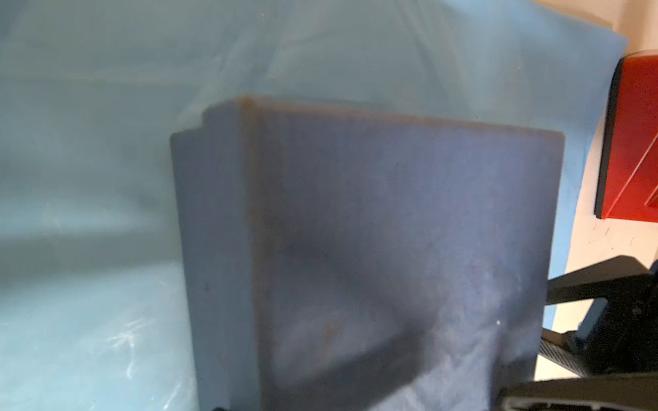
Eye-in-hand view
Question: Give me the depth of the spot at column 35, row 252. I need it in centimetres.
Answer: 11.0

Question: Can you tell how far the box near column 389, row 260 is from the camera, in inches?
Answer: 3.6

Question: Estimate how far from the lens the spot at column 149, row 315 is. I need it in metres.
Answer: 0.129

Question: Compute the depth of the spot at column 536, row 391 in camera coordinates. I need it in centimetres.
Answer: 12.1

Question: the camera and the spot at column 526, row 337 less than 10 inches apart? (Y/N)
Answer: Y.

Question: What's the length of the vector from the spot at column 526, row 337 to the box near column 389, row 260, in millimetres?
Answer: 93

